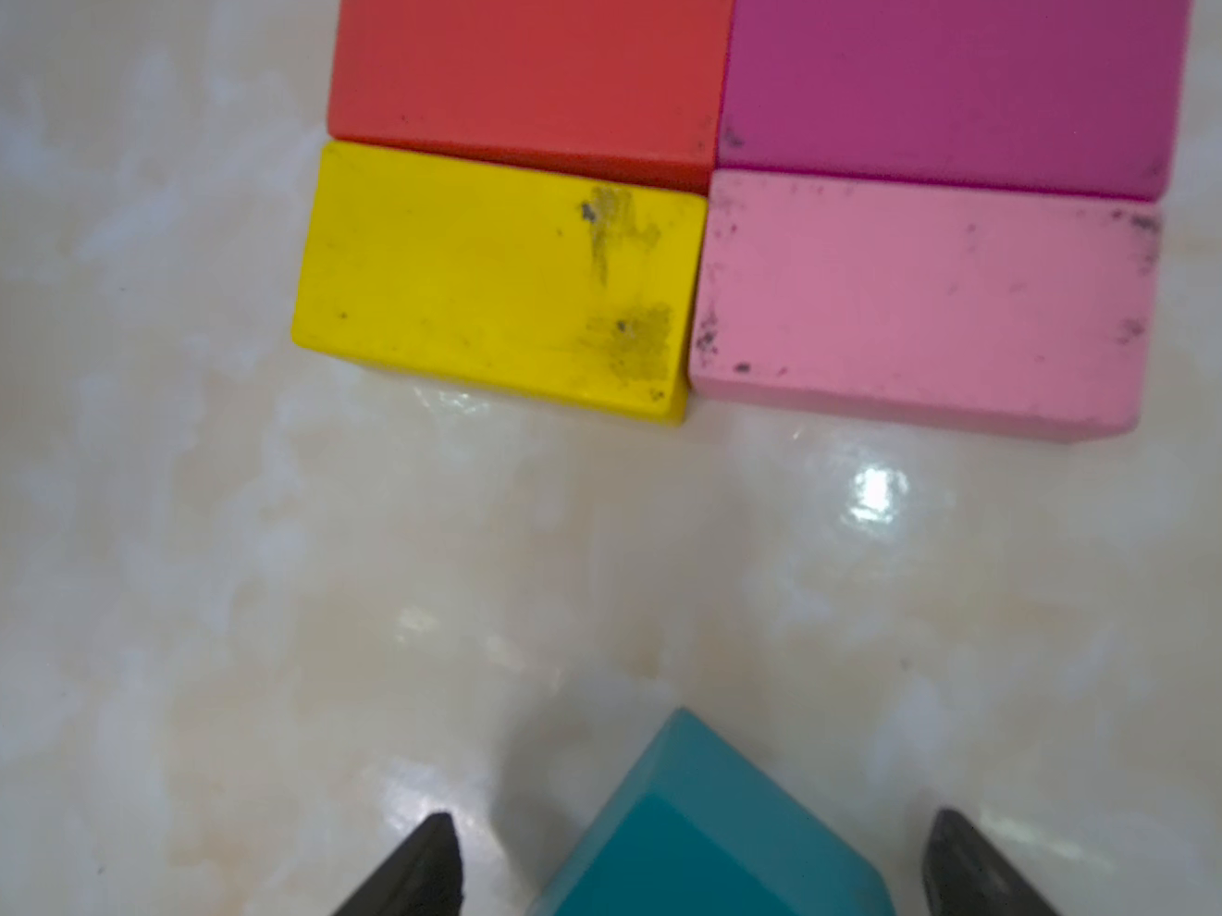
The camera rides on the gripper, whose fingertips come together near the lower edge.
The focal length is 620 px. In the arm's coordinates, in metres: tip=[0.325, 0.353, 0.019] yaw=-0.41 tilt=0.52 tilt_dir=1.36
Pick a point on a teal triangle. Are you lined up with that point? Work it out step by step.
Teal triangle: pixel (690, 913)
Spot straight below the gripper: (695, 857)
Gap right in the image ~ 0.003 m
Gap up in the image ~ 0.007 m, ignoring height (the point only appears below the landing spot because of the viewpoint)
Image right, in the arm's axes = (cos(yaw), sin(yaw)) = (cos(-0.41), sin(-0.41)) = (0.917, -0.399)
Image up, in the arm's axes = (-sin(yaw), cos(yaw)) = (0.399, 0.917)
Move = gap right * image right + gap up * image up = 0.003 * (0.917, -0.399) + 0.007 * (0.399, 0.917) = (0.006, 0.005) m
New position = tip + move = (0.325, 0.353) + (0.006, 0.005) = (0.331, 0.358) m
Distance to move = sqrt(0.006**2 + 0.005**2) = 0.008 m
Lined up (within 0.02 m)? 0.008 < 0.02, so yes
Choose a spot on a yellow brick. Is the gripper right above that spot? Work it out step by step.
Yellow brick: pixel (498, 278)
Spot straight below the gripper: (695, 857)
Gap right in the image ~ -0.029 m
Gap up in the image ~ 0.081 m
Image right, in the arm's axes = (cos(yaw), sin(yaw)) = (cos(-0.41), sin(-0.41)) = (0.917, -0.399)
Image up, in the arm's axes = (-sin(yaw), cos(yaw)) = (0.399, 0.917)
Move = gap right * image right + gap up * image up = -0.029 * (0.917, -0.399) + 0.081 * (0.399, 0.917) = (0.006, 0.086) m
New position = tip + move = (0.325, 0.353) + (0.006, 0.086) = (0.331, 0.439) m
Distance to move = sqrt(0.006**2 + 0.086**2) = 0.086 m
Lined up (within 0.02 m)? 0.086 >= 0.02, so no
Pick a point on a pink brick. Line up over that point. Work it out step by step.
Pink brick: pixel (919, 308)
Spot straight below the gripper: (695, 857)
Gap right in the image ~ 0.031 m
Gap up in the image ~ 0.076 m
Image right, in the arm's axes = (cos(yaw), sin(yaw)) = (cos(-0.41), sin(-0.41)) = (0.917, -0.399)
Image up, in the arm's axes = (-sin(yaw), cos(yaw)) = (0.399, 0.917)
Move = gap right * image right + gap up * image up = 0.031 * (0.917, -0.399) + 0.076 * (0.399, 0.917) = (0.059, 0.057) m
New position = tip + move = (0.325, 0.353) + (0.059, 0.057) = (0.384, 0.410) m
Distance to move = sqrt(0.059**2 + 0.057**2) = 0.082 m
Lined up before moving (within 0.02 m)? 0.082 >= 0.02, so no
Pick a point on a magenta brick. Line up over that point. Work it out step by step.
Magenta brick: pixel (947, 76)
Spot straight below the gripper: (695, 857)
Gap right in the image ~ 0.035 m
Gap up in the image ~ 0.106 m
Image right, in the arm's axes = (cos(yaw), sin(yaw)) = (cos(-0.41), sin(-0.41)) = (0.917, -0.399)
Image up, in the arm's axes = (-sin(yaw), cos(yaw)) = (0.399, 0.917)
Move = gap right * image right + gap up * image up = 0.035 * (0.917, -0.399) + 0.106 * (0.399, 0.917) = (0.074, 0.083) m
New position = tip + move = (0.325, 0.353) + (0.074, 0.083) = (0.399, 0.436) m
Distance to move = sqrt(0.074**2 + 0.083**2) = 0.111 m
Lined up before moving (within 0.02 m)? 0.111 >= 0.02, so no
